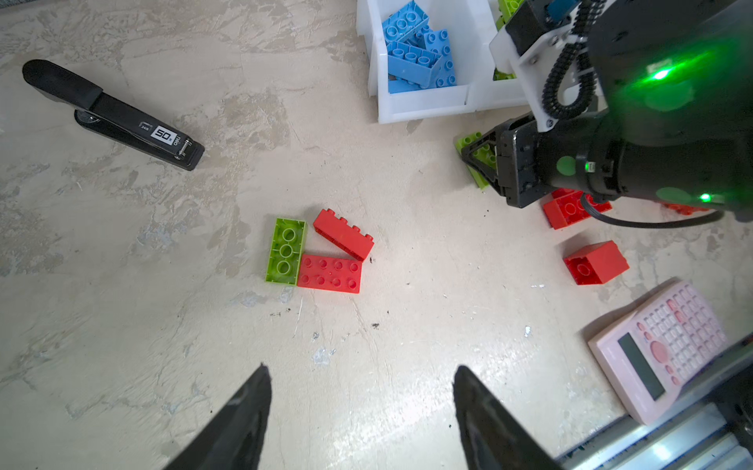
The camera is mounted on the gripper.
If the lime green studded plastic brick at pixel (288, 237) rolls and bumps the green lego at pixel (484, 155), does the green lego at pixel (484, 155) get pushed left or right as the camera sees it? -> right
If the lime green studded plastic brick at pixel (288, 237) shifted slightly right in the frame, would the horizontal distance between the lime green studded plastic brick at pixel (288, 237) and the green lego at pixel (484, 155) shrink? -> yes
